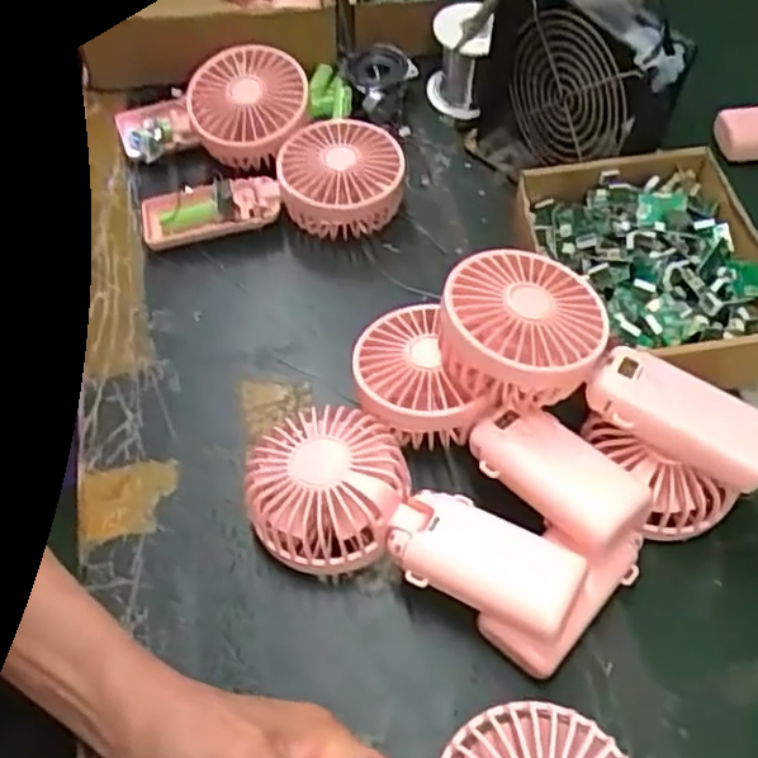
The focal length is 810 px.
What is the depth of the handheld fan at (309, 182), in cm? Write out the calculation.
Endpoints: (141, 202), (404, 183)
Actual size ≈ 18.5 cm
Apparent size = √((404 − 141)² + (202 − 183)²) = 264 px
Depth = focal length × actual size ÷ apparent size = 810 × 18.5 ÷ 264 = 56.8 cm
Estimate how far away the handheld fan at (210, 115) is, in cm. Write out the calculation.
Endpoints: (129, 159), (295, 59)
Actual size ≈ 14.4 cm
Apparent size = √((295 − 129)² + (159 − 59)²) = 194 px
Depth = focal length × actual size ÷ apparent size = 810 × 14.4 ÷ 194 = 60.1 cm
